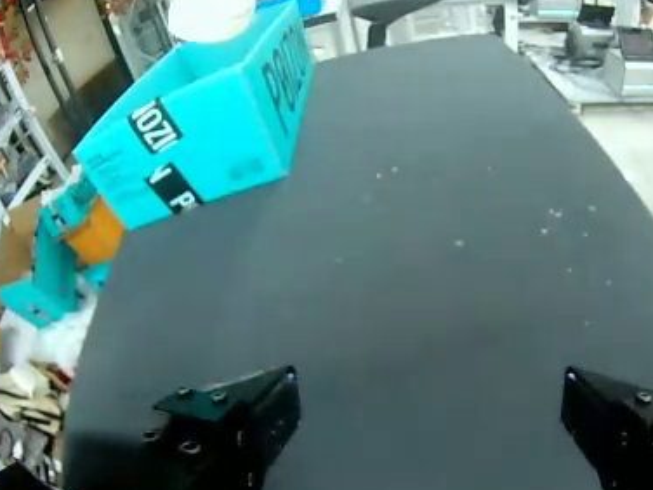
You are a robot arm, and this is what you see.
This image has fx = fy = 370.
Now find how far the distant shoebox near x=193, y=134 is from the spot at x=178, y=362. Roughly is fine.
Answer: 0.25m
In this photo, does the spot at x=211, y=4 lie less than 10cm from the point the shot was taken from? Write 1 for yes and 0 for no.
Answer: 0
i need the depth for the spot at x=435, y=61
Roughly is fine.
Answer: 0.58m
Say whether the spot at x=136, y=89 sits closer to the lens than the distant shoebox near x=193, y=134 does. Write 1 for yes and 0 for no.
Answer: 0
